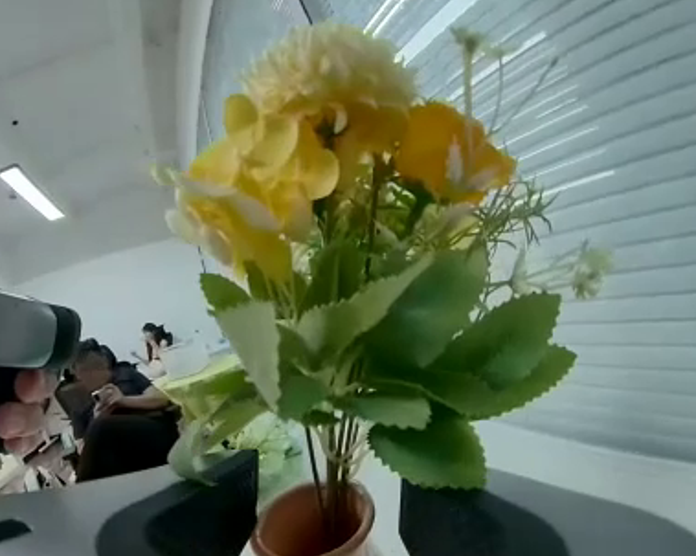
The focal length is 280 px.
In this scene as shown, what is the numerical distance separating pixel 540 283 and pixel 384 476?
27.9 centimetres

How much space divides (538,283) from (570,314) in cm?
4.5

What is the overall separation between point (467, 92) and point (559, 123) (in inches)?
4.39

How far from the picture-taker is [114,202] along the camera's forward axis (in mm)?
3147

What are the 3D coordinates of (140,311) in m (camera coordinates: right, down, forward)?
(-2.728, 0.359, 3.098)

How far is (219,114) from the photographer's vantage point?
121.8cm

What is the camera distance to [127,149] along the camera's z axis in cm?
279.7

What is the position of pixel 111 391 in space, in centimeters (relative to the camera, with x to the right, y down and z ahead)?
(-111.6, 50.1, 97.4)

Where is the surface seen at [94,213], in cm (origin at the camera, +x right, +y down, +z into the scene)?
(-342.7, -101.7, 298.2)

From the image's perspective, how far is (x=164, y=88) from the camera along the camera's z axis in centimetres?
240.5

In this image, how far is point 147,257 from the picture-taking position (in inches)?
138.38

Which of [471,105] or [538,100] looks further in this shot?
[471,105]

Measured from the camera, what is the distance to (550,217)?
0.244 metres

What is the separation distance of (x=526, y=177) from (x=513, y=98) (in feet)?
0.270

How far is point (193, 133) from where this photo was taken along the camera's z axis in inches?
77.83

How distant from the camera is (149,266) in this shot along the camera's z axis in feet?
11.384

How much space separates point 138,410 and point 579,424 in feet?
5.305

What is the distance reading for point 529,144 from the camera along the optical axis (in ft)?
0.799

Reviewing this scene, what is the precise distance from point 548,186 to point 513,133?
6.5cm
